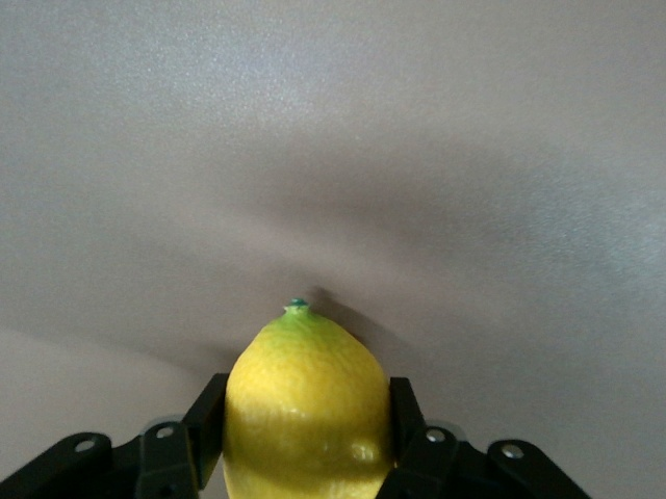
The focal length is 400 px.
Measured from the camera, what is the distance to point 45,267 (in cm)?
16.7

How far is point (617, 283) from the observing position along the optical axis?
0.163 meters

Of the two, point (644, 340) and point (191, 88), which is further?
point (644, 340)

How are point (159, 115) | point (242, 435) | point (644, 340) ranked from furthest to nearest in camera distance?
1. point (644, 340)
2. point (159, 115)
3. point (242, 435)

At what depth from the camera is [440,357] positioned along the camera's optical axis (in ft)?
0.570

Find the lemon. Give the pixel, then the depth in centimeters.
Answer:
(307,408), 12.4 centimeters

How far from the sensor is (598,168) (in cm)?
15.1

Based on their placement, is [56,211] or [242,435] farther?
[56,211]

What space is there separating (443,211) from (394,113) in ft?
0.136

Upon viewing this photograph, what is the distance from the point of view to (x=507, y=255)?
0.161m

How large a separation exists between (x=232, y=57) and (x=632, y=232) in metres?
0.166

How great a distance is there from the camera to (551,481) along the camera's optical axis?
0.307 ft

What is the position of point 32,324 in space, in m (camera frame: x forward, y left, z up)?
(0.174, 0.132, -0.031)

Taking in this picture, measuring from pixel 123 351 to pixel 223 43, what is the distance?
0.134 m

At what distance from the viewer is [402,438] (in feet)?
0.406

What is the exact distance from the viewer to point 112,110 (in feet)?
0.488

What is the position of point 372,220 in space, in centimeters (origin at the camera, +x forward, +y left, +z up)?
(15.8, -1.4, 1.3)

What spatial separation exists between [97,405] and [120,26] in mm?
161
